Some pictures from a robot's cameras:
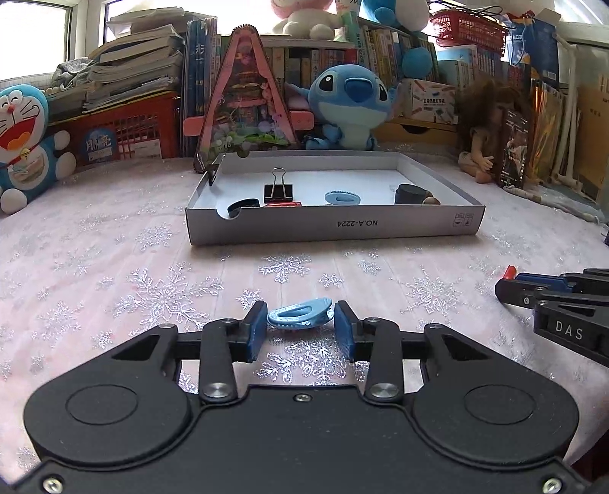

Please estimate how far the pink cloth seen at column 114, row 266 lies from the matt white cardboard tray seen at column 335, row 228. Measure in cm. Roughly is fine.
Around 20 centimetres
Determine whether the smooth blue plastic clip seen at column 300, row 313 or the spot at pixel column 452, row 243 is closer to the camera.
The smooth blue plastic clip seen at column 300, row 313
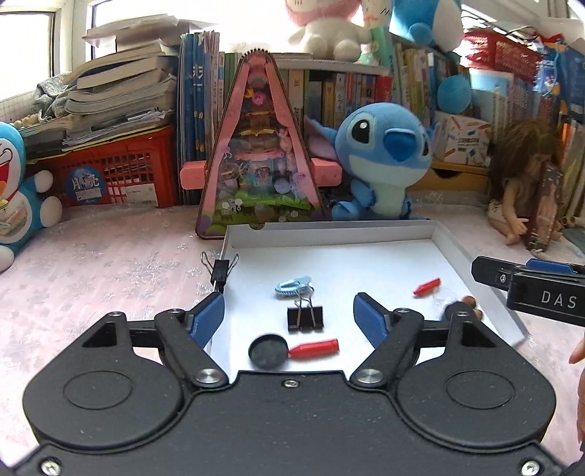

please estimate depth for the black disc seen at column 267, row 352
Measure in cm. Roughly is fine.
Around 21 centimetres
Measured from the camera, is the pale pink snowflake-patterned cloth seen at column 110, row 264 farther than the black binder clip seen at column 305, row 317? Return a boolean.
True
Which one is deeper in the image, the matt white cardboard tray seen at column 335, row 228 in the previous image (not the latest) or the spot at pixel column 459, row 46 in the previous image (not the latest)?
The spot at pixel column 459, row 46 in the previous image (not the latest)
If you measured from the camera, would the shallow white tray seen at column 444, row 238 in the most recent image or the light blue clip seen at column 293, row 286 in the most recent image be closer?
The light blue clip
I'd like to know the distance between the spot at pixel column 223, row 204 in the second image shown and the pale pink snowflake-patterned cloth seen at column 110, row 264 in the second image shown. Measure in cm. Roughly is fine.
Around 18 centimetres
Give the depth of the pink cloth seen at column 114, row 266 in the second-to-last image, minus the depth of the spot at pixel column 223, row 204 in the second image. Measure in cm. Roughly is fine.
-15 centimetres
